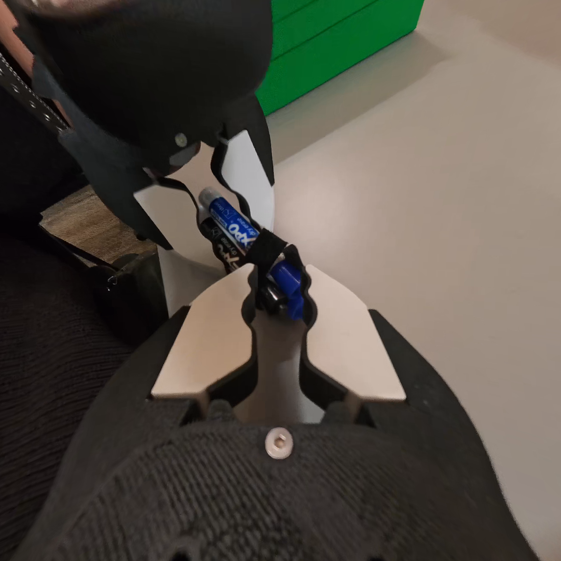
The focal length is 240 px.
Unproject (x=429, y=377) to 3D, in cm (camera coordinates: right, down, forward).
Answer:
(4.4, 2.9, 6.9)

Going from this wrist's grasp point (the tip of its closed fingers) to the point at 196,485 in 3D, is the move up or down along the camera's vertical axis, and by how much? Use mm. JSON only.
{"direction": "down", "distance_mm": 45}

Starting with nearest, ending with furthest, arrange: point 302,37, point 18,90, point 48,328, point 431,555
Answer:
point 431,555 < point 18,90 < point 48,328 < point 302,37

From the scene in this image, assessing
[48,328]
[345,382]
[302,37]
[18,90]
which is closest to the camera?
[345,382]

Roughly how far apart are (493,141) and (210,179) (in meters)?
0.275

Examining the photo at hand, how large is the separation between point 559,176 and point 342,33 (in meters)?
0.250

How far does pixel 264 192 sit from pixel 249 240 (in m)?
0.034

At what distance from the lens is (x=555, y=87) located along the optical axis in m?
0.216

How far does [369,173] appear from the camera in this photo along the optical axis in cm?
22.4

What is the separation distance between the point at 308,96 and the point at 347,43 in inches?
2.48

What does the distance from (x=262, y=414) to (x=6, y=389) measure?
0.563ft

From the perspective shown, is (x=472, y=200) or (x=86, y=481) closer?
(x=86, y=481)

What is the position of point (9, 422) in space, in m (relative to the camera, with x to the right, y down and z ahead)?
(-0.167, 0.088, 0.146)

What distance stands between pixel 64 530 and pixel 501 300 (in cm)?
22.1

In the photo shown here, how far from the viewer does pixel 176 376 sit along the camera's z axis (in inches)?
2.67

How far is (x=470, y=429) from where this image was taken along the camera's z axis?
0.057 m

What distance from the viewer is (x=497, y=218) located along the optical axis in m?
0.180

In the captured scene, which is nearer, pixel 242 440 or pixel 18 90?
pixel 242 440

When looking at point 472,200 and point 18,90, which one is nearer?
point 18,90

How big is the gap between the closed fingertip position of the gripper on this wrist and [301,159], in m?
0.164

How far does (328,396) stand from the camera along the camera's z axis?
0.231ft

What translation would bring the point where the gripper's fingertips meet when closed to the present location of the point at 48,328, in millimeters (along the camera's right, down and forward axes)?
(-183, 45, 40)

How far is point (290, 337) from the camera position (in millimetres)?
178

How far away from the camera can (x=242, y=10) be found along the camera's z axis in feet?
0.145

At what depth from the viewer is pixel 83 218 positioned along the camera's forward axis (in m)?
1.450

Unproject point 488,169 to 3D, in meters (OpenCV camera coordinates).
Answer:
(0.175, -0.093, 0.198)

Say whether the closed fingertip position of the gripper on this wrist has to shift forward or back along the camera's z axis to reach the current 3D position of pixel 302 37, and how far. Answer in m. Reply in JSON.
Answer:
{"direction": "forward", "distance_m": 0.095}
